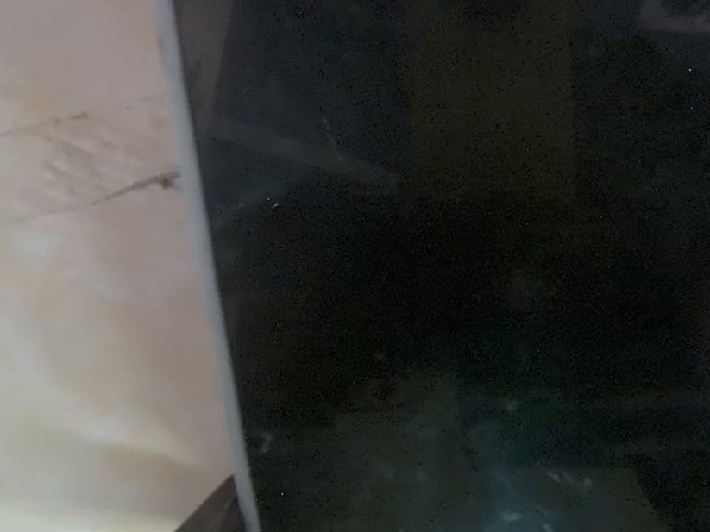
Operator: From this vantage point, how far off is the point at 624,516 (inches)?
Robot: 3.0
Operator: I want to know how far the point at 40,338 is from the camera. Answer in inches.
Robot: 3.6
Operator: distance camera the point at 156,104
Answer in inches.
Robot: 2.9
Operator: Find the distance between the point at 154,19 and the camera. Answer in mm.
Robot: 69
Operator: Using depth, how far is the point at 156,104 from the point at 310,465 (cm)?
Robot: 4.6
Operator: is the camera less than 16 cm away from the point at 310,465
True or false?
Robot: true
